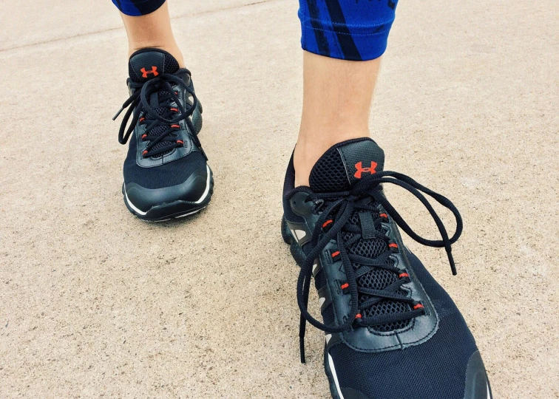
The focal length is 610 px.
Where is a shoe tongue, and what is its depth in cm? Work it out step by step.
Location: (346, 165)
Endpoints: (310, 183), (381, 148)
Size in the image = √((381 − 310)² + (183 − 148)²) = 79 px
True size ≈ 6.7 cm
Depth = focal length × true size / size in the image = 610 × 6.7 / 79 = 51.7 cm
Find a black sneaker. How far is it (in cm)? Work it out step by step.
Location: (163, 140)
Endpoints: (154, 49), (169, 217)
Size in the image = √((169 − 154)² + (217 − 49)²) = 169 px
True size ≈ 19.5 cm
Depth = focal length × true size / size in the image = 610 × 19.5 / 169 = 70.4 cm
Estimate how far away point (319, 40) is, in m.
0.491
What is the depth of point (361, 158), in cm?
51.2
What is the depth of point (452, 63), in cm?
96.0
